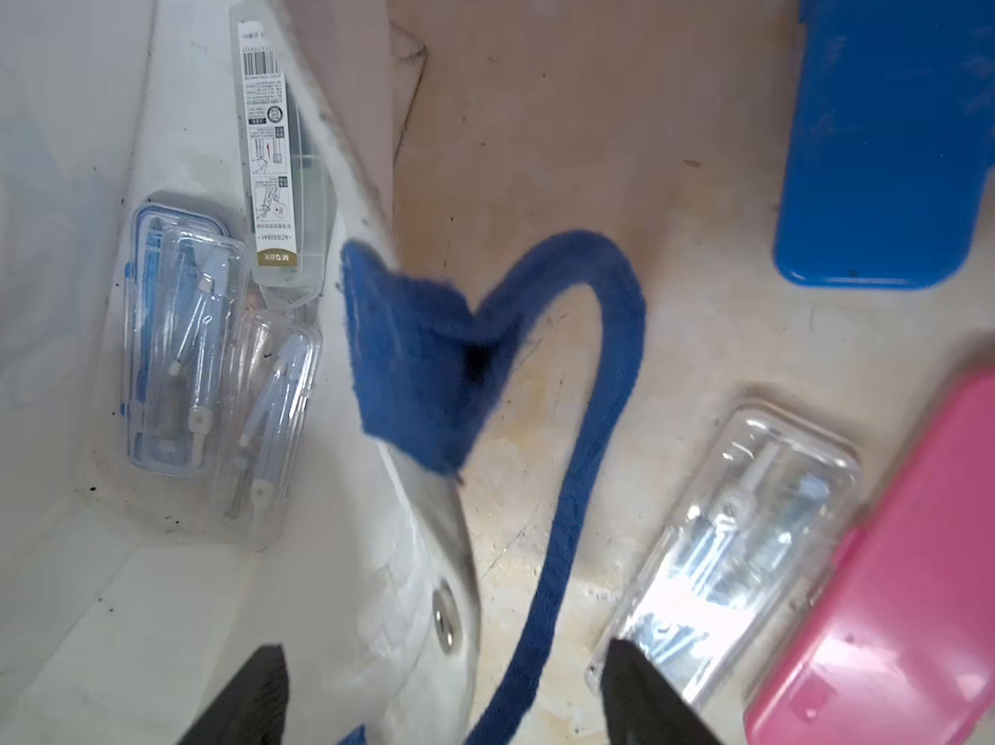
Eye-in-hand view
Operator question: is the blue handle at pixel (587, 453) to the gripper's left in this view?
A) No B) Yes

A) No

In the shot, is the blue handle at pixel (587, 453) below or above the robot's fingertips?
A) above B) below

A) above

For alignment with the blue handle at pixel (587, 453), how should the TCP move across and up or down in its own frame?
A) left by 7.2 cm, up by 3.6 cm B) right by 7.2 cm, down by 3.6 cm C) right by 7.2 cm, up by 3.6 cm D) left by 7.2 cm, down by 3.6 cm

B) right by 7.2 cm, down by 3.6 cm

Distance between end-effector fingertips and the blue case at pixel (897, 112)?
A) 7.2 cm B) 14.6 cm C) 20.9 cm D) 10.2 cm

C) 20.9 cm

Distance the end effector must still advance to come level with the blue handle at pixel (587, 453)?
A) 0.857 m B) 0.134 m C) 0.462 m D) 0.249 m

B) 0.134 m

